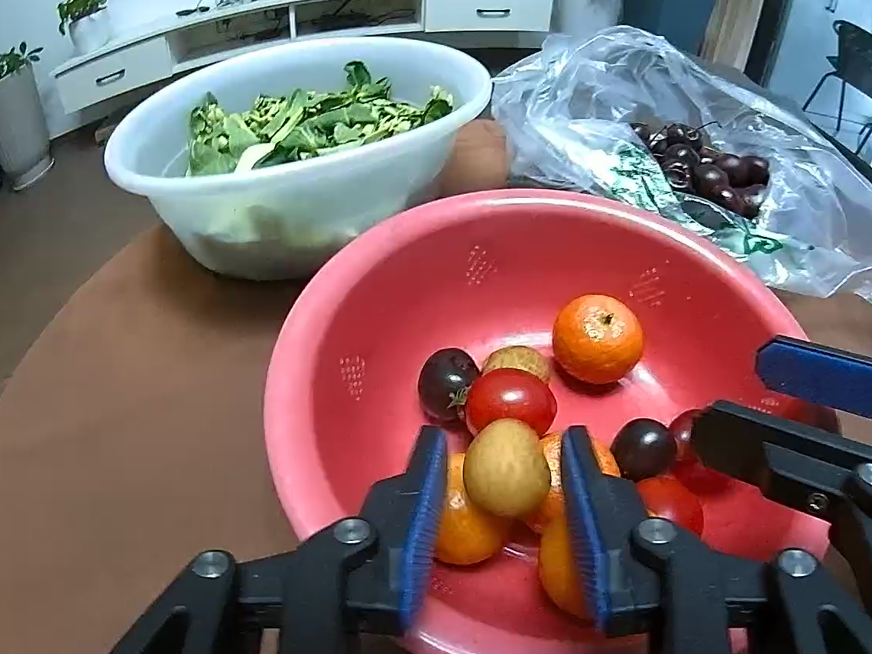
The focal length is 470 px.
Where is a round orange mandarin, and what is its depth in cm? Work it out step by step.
Position in the image: (598, 339)
Edges: (598, 294), (598, 386)
Apparent span = 386 - 294 = 92 px
True span ≈ 3.9 cm
Depth = focal length * true span / apparent span = 470 * 3.9 / 92 = 19.9 cm
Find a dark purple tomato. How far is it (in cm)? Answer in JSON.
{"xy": [446, 379], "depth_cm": 17.7}
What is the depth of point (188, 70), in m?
1.32
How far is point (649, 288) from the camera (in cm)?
21.1
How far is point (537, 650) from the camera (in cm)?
8.9
